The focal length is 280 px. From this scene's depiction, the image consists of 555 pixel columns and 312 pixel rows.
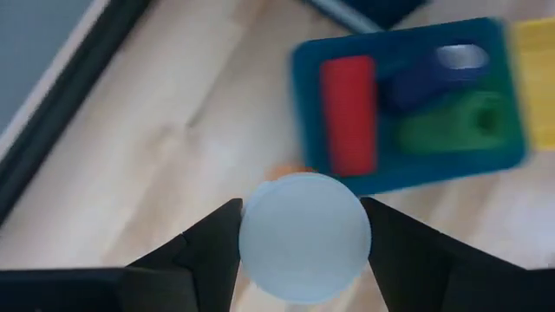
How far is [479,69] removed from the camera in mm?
184

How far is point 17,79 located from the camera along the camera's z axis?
10.05 inches

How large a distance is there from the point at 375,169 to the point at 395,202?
5.5 cm

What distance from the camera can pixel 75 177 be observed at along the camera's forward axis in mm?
261

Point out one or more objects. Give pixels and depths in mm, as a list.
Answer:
- white cap (303, 236): 91 mm
- red bottle (349, 113): 245 mm
- small blue box (424, 82): 207 mm
- green bottle (459, 130): 191 mm

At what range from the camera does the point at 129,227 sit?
263mm

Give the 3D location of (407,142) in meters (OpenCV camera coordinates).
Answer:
(0.118, -0.015, 0.259)

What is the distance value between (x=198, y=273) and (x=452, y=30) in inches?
10.66

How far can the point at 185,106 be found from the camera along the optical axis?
27.2cm

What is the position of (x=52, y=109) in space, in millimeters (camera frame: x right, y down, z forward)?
(-209, -45, 256)

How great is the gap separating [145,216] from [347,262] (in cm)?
22.9

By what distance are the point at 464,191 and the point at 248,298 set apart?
24.6 cm

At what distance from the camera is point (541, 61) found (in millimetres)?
302

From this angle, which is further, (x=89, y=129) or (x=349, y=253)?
(x=89, y=129)

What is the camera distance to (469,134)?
0.618 ft

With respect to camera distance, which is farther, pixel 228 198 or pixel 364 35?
pixel 228 198

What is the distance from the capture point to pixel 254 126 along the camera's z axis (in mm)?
277

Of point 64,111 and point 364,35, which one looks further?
point 64,111
